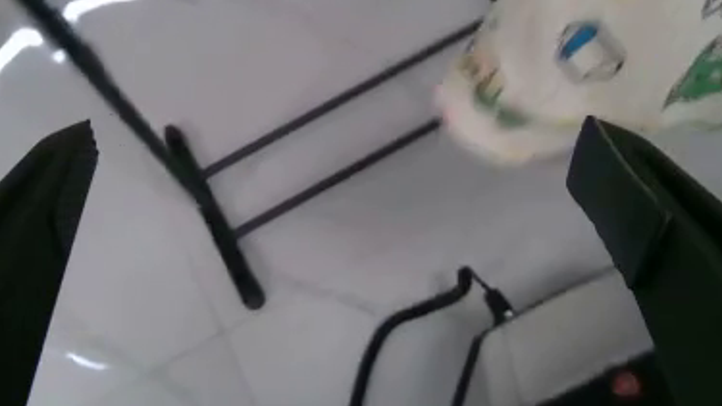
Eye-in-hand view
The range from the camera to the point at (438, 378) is 1029 mm.
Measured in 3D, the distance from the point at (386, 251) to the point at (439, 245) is 92 mm.
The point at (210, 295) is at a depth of 1097 mm.
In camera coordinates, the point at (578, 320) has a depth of 793 mm.
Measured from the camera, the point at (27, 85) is 1269 mm away.
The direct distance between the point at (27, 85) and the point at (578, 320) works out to 1158 mm.
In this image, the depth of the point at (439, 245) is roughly 1106 mm.
